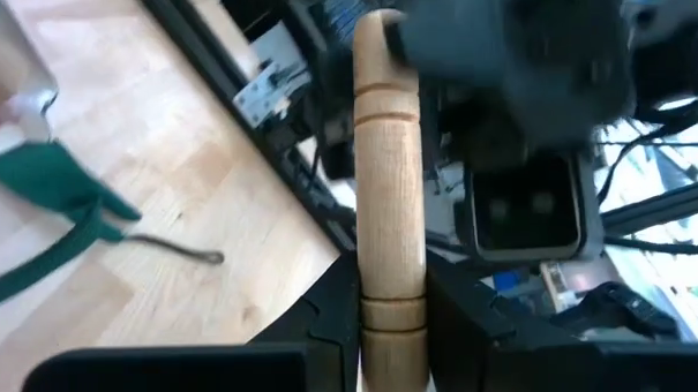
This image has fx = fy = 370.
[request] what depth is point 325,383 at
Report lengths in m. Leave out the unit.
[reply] 0.045
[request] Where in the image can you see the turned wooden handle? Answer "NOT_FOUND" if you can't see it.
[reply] 389,194
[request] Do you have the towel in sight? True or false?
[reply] false
